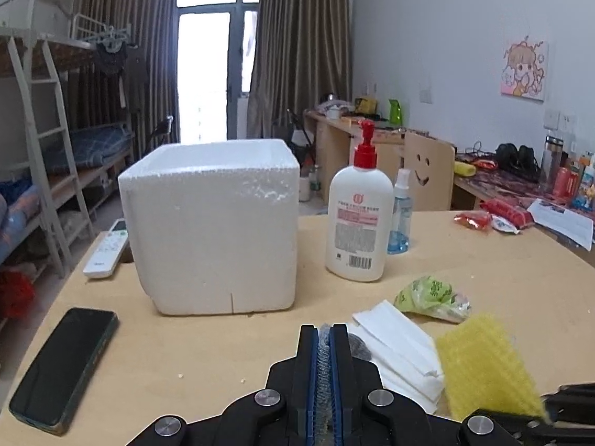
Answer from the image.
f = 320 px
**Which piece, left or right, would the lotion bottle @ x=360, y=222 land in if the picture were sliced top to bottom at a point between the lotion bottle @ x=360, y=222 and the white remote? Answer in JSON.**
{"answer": "right"}

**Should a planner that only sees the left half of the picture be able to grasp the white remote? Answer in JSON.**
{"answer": "yes"}

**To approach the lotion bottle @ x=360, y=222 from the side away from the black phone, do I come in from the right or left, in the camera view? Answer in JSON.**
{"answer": "right"}

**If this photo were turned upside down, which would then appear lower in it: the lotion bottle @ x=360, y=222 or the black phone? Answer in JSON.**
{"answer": "the lotion bottle"}

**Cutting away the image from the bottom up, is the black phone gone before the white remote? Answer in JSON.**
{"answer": "yes"}

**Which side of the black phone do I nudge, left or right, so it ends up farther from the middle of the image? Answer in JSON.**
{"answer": "right"}

